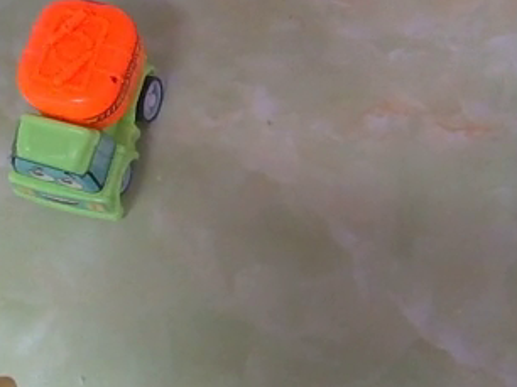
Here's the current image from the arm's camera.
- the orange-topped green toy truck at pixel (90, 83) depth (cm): 15
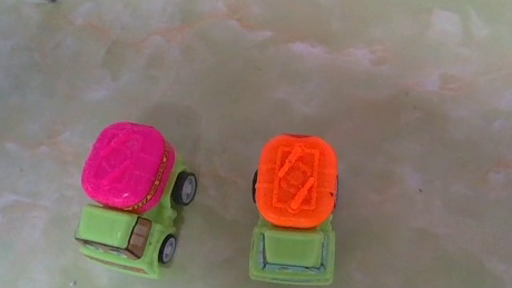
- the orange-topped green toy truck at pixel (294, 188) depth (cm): 13
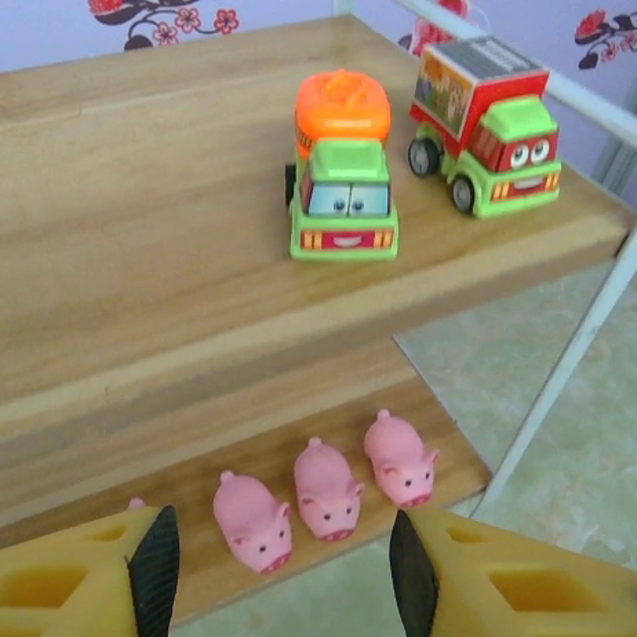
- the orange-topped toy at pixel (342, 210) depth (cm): 14
